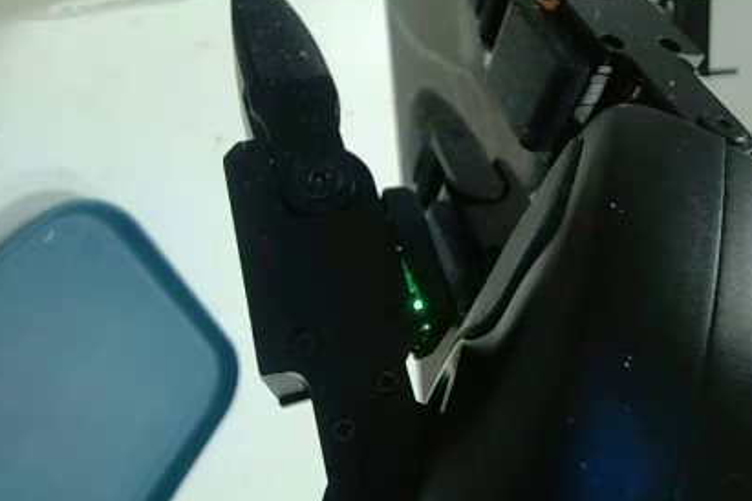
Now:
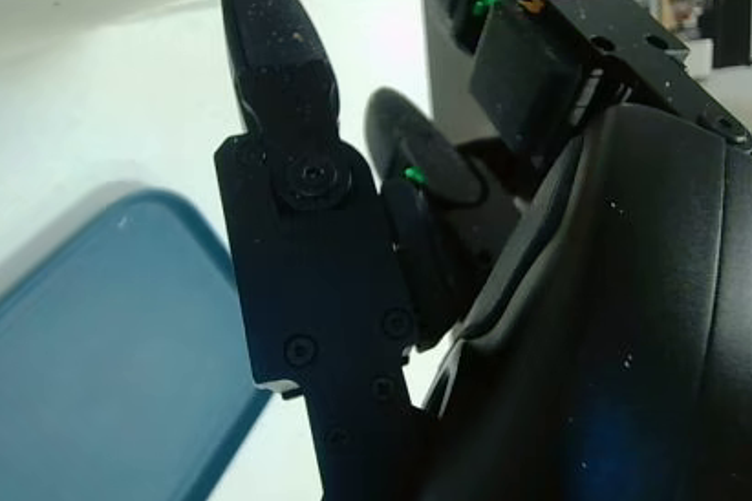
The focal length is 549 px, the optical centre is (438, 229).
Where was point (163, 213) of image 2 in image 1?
[98, 226]
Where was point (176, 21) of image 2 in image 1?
[114, 17]
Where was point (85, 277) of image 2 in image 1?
[4, 298]
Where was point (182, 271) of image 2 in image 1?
[119, 289]
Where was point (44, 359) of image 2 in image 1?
out of view
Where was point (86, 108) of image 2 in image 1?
[8, 111]
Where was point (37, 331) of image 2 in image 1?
out of view
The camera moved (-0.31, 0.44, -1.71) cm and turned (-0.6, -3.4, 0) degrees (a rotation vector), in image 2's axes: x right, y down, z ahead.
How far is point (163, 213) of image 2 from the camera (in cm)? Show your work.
In image 1: (98, 226)
Lens distortion: small
Without the rotation = (98, 226) rotated by (0.6, 3.4, 0) degrees = (141, 220)
Shift in x = 141 - 163 = -22 px
Pixels from centre = 141 - 438 = -297 px
Depth = (focal length * move right - pixels from centre * move ahead) / shift = (549 * (-0.31) - (-297) * (-1.71)) / (-22) = (-170.19 - 507.87) / (-22) = -678.06 / (-22) = 30.8 cm
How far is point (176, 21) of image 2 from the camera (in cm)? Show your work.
In image 1: (114, 17)
Lens distortion: small
Without the rotation = (114, 17) rotated by (0.6, 3.4, 0) degrees = (155, 17)
Shift in x = 155 - 176 = -21 px
Pixels from centre = 155 - 438 = -283 px
Depth = (focal length * move right - pixels from centre * move ahead) / shift = (549 * (-0.31) - (-283) * (-1.71)) / (-21) = (-170.19 - 483.93) / (-21) = -654.12 / (-21) = 31.1 cm
